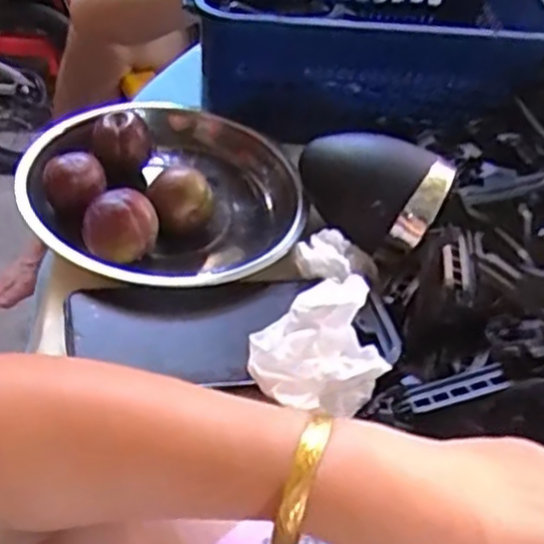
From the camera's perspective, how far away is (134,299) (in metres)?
0.411

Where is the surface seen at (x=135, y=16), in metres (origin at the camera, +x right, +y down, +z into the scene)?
(-0.179, -0.322, 0.930)

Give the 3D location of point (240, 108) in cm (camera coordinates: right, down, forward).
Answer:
(-2.8, -12.3, 56.6)

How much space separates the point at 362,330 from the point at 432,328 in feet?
0.122

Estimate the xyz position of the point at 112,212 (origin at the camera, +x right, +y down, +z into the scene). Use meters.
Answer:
(-0.098, -0.036, 0.427)

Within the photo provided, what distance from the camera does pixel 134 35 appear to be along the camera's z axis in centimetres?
96.1

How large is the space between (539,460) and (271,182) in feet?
0.889

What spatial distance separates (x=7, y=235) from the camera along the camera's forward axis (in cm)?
155.7

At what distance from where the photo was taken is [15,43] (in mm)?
1802

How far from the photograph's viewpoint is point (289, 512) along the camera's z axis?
0.246m

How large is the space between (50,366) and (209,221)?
0.647ft

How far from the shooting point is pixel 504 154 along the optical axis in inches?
20.32

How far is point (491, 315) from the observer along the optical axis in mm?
406

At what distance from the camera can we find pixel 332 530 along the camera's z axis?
0.800ft

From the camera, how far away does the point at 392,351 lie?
41.0 cm

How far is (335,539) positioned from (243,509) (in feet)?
0.143
